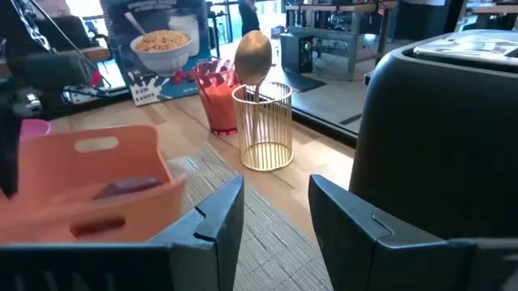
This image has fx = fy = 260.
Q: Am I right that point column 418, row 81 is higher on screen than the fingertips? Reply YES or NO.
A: YES.
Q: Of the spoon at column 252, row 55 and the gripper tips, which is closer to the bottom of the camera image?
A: The gripper tips.
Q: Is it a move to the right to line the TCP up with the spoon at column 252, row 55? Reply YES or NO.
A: NO
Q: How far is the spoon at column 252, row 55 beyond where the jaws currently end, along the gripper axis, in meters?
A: 0.212 m.
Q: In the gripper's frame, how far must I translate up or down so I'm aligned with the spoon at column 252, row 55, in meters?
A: Up by 0.046 m.
